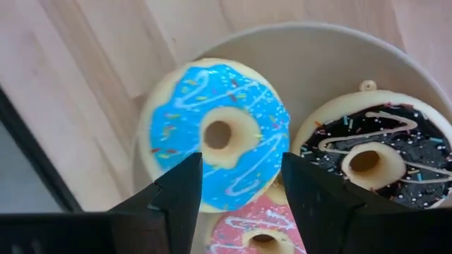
1. If you walked around to the far side and faced the camera, would the chocolate-brown iced donut at (374, 159) be on your right or left relative to the pink iced donut at (258, 233)?
left
2. Is the blue iced donut at (212, 135) the wrong answer to 'which is more to the left in this image, the blue iced donut at (212, 135) or the chocolate-brown iced donut at (374, 159)?'
no
3. Between saying the plate at (368, 49) is on the photo's right and saying it is on the photo's left, which is the mistake, the first or the second?
the second
